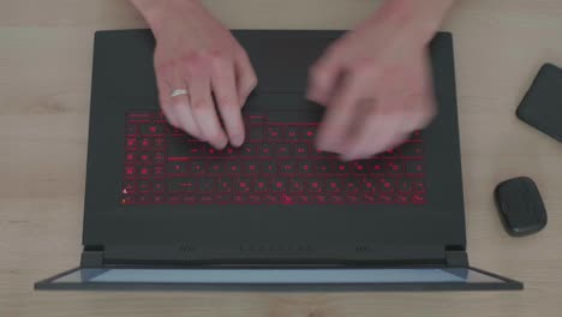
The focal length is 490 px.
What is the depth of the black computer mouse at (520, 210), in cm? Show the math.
Endpoints: (511, 178), (530, 234)
Actual size ≈ 8.2 cm
Size in the image = √((530 − 511)² + (234 − 178)²) = 59 px
Distance from the camera = focal length × actual size ÷ size in the image = 490 × 8.2 ÷ 59 = 68.1 cm
